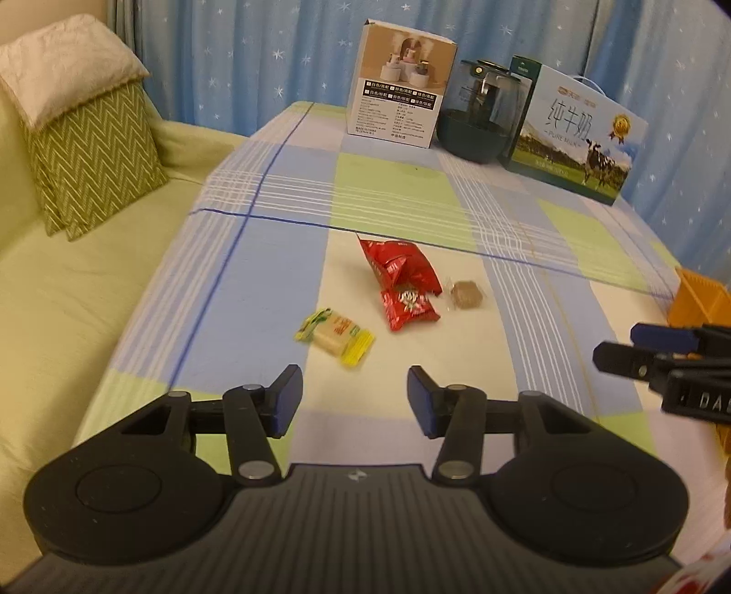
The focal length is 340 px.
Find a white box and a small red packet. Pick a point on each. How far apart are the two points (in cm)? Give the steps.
White box: pixel (402, 65), depth: about 41.5 cm
Small red packet: pixel (405, 304), depth: about 23.6 cm
Difference in the image plane: about 33.5 cm
Depth difference = 41.5 - 23.6 = 17.9 cm
Straight-line distance = sqrt(difference in the image plane^2 + depth difference^2) = sqrt(33.5^2 + 17.9^2) = 38.0 cm
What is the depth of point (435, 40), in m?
0.388
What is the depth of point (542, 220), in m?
0.406
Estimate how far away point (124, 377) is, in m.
0.169
